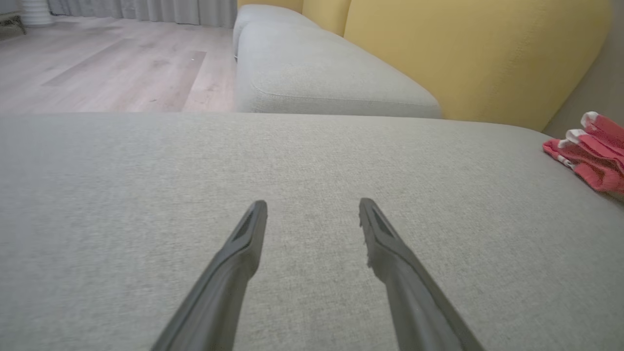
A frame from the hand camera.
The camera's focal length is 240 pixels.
**farther from camera: the surface at 370,305 or the surface at 497,244?**
The surface at 497,244 is further.

**the camera and the surface at 490,276 less than 300 mm apart? Answer yes or no.**
yes

**which is nearer, the surface at 419,250 or the surface at 72,25**
The surface at 419,250 is the nearer one.

**The surface at 123,231 or the surface at 511,246, farther from camera?**
I think the surface at 511,246.

**How far is the surface at 123,231 to the surface at 511,246? (in mm)**
Best guess: 309 mm.

